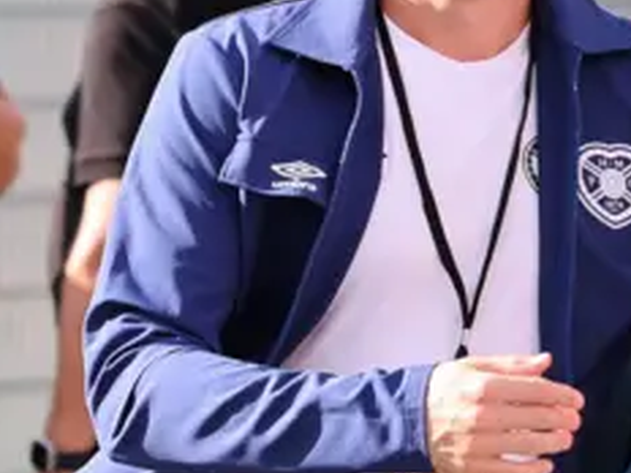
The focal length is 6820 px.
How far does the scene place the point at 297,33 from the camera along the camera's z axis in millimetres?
6617

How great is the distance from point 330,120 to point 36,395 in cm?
892

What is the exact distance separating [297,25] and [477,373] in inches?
32.3

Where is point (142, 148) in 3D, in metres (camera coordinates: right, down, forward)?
(-0.17, -0.09, 6.59)

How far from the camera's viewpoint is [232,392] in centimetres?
611

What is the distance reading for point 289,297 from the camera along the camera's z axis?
6.55m

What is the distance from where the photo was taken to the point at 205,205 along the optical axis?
21.0 feet

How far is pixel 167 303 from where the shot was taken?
632 cm

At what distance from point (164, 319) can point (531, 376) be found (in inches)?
21.2

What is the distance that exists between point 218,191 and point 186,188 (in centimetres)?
3

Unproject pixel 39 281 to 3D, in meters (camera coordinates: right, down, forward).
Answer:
(-0.63, 0.10, 15.54)

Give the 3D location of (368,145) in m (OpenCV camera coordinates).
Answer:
(0.05, -0.09, 6.52)

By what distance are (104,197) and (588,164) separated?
12.4 feet

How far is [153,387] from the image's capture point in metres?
6.19

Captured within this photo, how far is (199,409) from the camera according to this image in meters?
6.12

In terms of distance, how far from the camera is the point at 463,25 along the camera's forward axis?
6719 millimetres

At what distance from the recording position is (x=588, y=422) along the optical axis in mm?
6670

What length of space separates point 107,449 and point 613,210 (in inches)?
24.5
